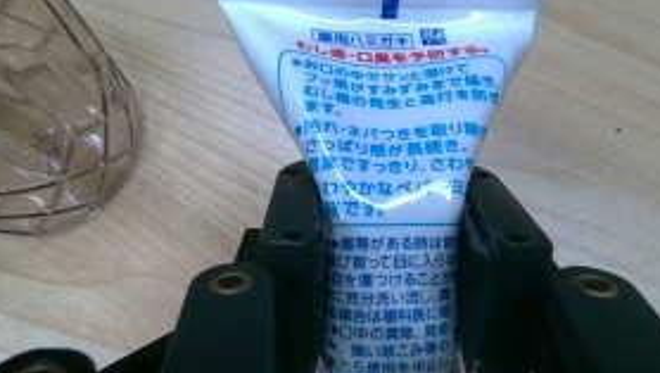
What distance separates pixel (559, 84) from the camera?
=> The camera is 0.181 meters from pixel (559, 84).
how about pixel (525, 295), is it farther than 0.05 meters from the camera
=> yes
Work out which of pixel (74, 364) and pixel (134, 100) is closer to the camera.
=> Going with pixel (74, 364).
